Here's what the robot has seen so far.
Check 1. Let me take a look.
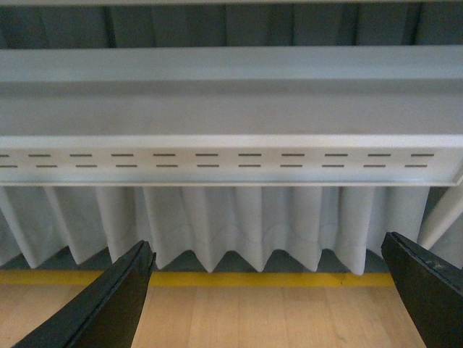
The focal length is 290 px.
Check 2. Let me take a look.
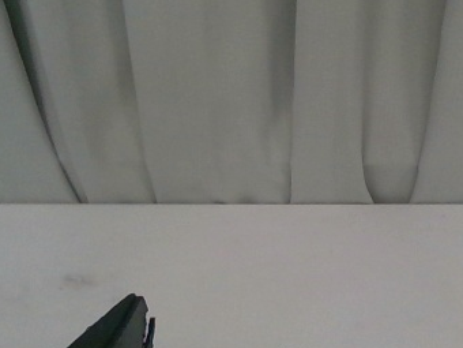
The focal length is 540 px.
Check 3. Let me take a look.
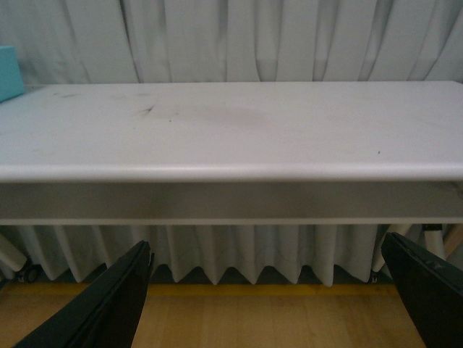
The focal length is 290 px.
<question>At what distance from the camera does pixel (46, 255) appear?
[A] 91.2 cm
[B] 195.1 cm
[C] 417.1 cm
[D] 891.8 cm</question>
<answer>A</answer>
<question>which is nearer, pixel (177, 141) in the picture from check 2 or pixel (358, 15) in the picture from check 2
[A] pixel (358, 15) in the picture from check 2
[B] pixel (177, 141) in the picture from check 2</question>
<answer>A</answer>
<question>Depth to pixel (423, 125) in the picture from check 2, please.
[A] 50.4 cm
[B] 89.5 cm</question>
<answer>A</answer>
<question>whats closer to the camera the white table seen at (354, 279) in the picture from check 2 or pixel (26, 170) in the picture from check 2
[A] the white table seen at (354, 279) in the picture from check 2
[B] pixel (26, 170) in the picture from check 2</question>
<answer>A</answer>
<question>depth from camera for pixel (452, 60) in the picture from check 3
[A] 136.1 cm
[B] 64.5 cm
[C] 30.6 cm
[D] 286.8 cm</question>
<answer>B</answer>
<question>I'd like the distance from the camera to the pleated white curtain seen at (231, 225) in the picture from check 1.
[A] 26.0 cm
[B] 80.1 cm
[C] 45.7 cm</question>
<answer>B</answer>
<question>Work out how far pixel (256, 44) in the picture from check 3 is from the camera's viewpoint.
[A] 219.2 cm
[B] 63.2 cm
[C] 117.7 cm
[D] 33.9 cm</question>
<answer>B</answer>
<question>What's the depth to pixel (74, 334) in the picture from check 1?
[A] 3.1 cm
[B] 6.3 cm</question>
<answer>B</answer>
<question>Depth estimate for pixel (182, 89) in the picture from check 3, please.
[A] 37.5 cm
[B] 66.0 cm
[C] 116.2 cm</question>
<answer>B</answer>
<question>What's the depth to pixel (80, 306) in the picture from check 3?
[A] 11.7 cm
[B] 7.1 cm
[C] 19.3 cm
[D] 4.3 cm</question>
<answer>B</answer>
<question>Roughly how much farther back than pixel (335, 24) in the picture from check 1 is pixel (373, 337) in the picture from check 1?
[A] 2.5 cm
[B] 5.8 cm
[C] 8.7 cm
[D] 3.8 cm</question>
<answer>C</answer>
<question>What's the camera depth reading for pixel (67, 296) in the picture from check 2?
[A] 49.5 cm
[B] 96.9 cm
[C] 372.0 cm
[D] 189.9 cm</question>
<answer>A</answer>
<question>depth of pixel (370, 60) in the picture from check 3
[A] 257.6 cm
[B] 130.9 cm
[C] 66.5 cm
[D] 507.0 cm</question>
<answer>C</answer>
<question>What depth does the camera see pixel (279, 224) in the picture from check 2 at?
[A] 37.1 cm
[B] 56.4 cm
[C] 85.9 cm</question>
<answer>B</answer>
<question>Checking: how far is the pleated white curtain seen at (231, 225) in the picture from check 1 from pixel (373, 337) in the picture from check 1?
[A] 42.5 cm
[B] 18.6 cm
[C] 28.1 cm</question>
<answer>A</answer>
